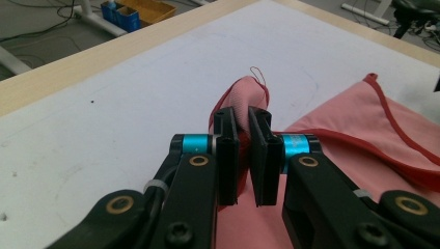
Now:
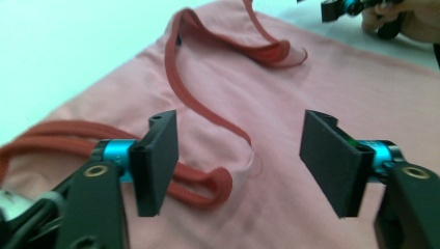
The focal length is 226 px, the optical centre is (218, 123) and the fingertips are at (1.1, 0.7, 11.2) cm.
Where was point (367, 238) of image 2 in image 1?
out of view
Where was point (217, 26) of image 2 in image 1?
[354, 126]
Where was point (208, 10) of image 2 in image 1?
[343, 107]
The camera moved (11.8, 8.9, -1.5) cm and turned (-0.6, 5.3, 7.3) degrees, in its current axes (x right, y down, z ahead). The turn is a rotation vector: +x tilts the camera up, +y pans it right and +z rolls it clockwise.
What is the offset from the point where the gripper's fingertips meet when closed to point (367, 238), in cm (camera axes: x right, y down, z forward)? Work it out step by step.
Same point in image 1: out of view, so can't triangulate
Depth: about 13.0 cm
Right of the camera: about 8.7 cm
Down from the camera: about 6.7 cm
Offset = (right, down, depth) - fingertips = (8.7, 6.7, 13.0) - (1.1, 0.7, 11.2) = (7.6, 6.0, 1.8) cm
Between the fingers? no
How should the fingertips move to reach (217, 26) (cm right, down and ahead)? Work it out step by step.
Same point in image 1: (354, 126)
Lens distortion: small
Without the rotation = (354, 126) rotated by (0.6, -5.3, -7.3) degrees = (326, 108)
Parallax in x = 326 - 217 = 109 px
Pixels from centre = 326 - 218 = 108 px
Depth = (focal length * move right - pixels from centre * move ahead) / parallax = (226 * 11.8 - 108 * (-1.5)) / 109 = (2666.8 - (-162)) / 109 = 2828.8 / 109 = 26.0 cm
Right of the camera: about -0.2 cm
Down from the camera: about -11.3 cm
Offset = (right, down, depth) - fingertips = (-0.2, -11.3, 26.0) - (1.1, 0.7, 11.2) = (-1.3, -12.0, 14.8) cm
Between the fingers? no
